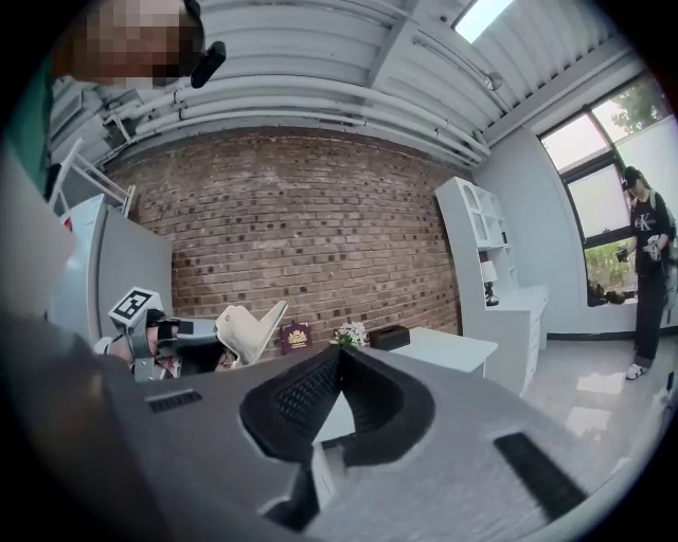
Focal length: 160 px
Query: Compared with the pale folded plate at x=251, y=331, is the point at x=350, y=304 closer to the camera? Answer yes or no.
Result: no
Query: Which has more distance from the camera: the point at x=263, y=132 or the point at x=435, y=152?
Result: My answer is the point at x=435, y=152.
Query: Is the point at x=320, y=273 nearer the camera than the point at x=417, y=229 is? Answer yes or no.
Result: yes
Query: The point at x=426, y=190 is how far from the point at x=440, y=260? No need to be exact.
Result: The distance is about 73 centimetres.
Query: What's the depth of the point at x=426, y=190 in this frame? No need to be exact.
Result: It's about 141 centimetres away.
